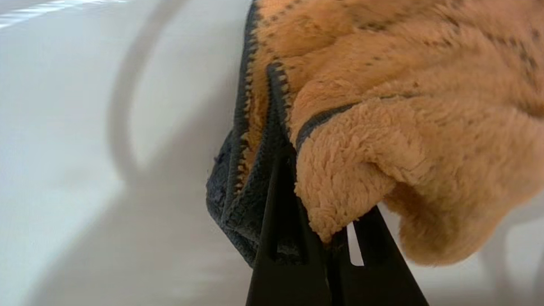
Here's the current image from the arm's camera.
Does the gap between the lens and the surface at (131,67) exceed 60 mm? Return a boolean. true
Where along the depth axis is the surface at (27,192), counting from the camera? I'd say 147 mm.
Estimate the distance between the camera and the surface at (73,41). 144 mm, roughly.
Camera-to-surface at (44,5) range? Looks like 141 mm.
What is the distance between the surface at (27,192) and the surface at (42,31), measured point to point? Straight line: 63 mm.
